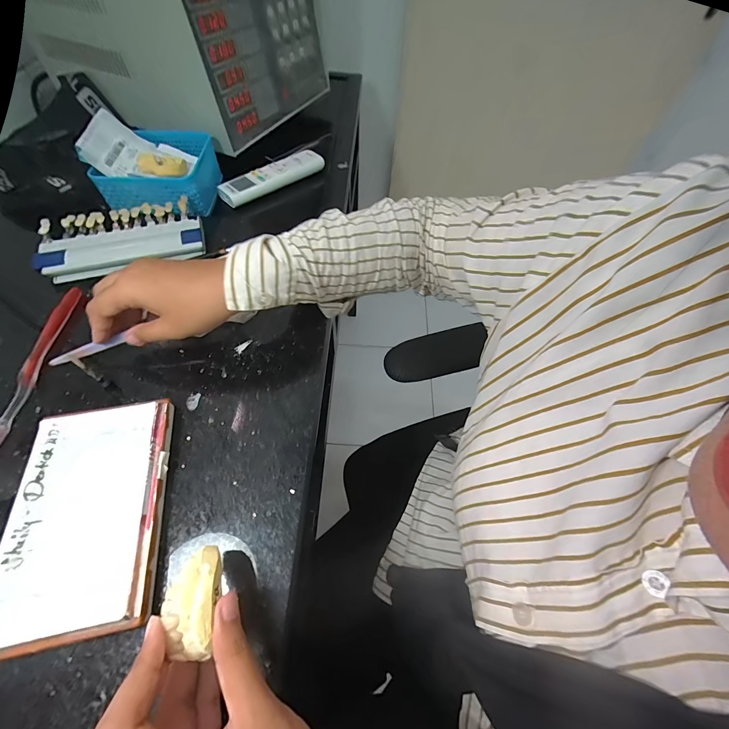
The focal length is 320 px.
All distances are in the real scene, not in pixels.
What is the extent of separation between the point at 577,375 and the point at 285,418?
0.714 feet

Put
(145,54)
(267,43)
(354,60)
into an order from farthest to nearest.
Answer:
(354,60) > (267,43) > (145,54)

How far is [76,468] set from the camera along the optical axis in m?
0.236

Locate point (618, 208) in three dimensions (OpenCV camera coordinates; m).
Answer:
(0.133, -0.082, 0.169)

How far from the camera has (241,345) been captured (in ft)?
1.058

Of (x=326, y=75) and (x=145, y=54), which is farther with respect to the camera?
(x=326, y=75)

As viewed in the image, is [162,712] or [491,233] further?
[491,233]

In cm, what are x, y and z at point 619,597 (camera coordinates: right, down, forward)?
(12.5, 11.4, 15.8)

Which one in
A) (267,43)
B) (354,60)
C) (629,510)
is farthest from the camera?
(354,60)

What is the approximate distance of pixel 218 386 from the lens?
29.9 cm

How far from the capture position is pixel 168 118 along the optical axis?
1.669 feet

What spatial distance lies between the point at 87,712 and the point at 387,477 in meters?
0.445

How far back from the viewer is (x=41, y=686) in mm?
187

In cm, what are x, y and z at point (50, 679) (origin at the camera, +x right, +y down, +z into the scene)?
(-18.4, 18.5, 18.9)

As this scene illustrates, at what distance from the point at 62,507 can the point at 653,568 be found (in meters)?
0.353

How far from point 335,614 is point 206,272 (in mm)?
477

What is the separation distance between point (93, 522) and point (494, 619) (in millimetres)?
269

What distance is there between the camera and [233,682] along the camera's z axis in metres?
0.159

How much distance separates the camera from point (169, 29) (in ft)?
1.310

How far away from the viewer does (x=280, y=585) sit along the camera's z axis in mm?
218

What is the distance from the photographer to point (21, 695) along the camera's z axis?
0.606ft

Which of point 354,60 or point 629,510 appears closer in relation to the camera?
point 629,510

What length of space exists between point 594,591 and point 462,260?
9.03 inches
